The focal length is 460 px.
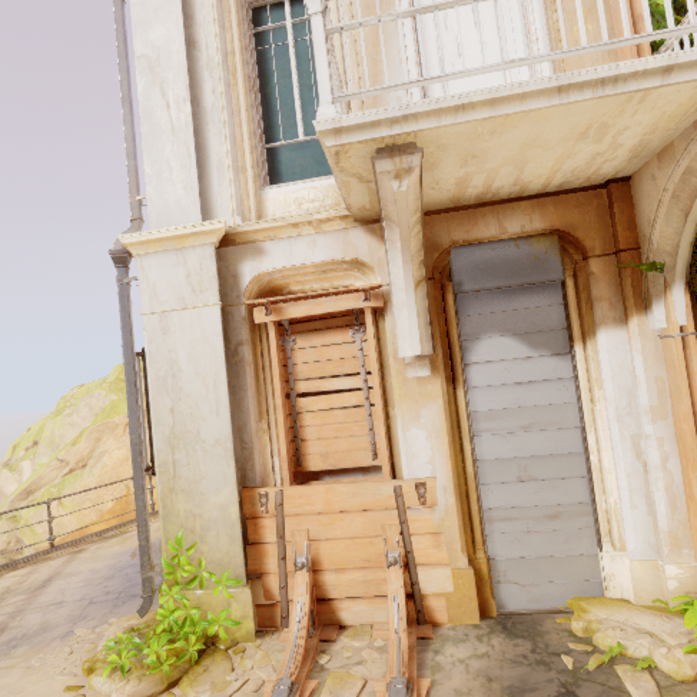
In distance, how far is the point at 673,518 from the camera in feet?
15.5

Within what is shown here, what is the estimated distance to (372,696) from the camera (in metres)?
4.06

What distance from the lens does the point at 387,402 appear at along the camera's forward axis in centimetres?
553

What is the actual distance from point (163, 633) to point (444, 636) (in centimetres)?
308

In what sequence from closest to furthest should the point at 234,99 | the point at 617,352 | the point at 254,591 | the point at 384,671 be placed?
the point at 384,671
the point at 617,352
the point at 254,591
the point at 234,99

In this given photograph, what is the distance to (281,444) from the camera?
212 inches

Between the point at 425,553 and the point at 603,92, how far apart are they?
14.9 feet

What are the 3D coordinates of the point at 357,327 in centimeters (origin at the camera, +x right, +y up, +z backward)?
(10, 26, -550)

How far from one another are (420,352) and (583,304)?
1929mm

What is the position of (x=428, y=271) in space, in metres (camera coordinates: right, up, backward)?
(0.91, 0.88, -5.24)

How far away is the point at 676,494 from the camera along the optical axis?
472 cm

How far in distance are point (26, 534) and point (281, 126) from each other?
30441 millimetres

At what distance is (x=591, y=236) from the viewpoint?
5.03m

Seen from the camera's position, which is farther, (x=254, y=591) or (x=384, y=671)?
(x=254, y=591)

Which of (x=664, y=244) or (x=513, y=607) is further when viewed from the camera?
(x=513, y=607)

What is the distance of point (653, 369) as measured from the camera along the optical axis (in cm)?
479

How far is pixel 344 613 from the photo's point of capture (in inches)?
204

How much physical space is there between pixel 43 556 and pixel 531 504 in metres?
8.78

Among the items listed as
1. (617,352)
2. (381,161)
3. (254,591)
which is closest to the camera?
(381,161)

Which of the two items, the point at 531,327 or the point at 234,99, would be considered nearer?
the point at 531,327

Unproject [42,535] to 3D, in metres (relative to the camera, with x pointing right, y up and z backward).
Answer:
(-17.94, -10.96, -26.46)

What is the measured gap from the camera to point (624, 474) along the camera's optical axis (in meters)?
4.90

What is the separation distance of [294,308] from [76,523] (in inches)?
1130
